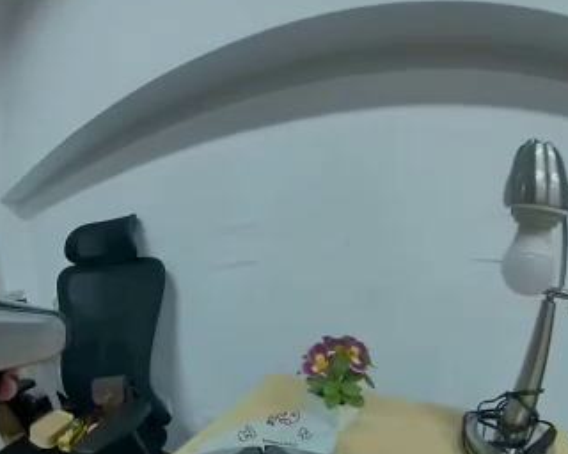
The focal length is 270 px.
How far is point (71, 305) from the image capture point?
2.715 feet

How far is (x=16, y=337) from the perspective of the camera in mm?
85

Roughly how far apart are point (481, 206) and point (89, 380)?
127.8cm

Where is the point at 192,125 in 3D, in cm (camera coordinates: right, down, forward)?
(-27.9, -33.3, 84.5)

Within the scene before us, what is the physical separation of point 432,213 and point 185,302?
76.3 centimetres

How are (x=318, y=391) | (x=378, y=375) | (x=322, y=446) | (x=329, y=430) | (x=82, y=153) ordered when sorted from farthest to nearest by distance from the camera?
1. (x=82, y=153)
2. (x=378, y=375)
3. (x=318, y=391)
4. (x=329, y=430)
5. (x=322, y=446)

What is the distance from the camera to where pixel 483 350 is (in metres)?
0.507

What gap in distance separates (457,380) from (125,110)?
123.9cm

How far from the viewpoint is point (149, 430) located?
2.100ft

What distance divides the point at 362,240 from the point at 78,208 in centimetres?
123.9

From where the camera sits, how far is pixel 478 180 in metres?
0.556

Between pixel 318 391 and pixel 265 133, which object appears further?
pixel 265 133

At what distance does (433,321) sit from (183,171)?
0.830 meters

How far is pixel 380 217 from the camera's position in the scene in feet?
2.064

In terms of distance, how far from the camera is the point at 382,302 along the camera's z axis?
1.998 ft

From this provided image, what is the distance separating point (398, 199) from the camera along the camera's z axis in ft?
2.027

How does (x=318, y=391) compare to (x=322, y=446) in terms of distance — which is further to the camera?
(x=318, y=391)

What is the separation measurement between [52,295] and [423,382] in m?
1.880

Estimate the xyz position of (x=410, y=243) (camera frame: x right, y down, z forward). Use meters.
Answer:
(0.291, 0.028, 0.599)

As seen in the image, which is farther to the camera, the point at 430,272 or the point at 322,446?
the point at 430,272

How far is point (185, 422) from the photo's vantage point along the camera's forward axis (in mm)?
825

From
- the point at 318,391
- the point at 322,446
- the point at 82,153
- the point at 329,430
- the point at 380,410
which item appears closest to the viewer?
the point at 322,446

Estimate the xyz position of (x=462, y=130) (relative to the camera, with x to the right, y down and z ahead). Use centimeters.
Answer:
(39.8, -23.9, 57.5)
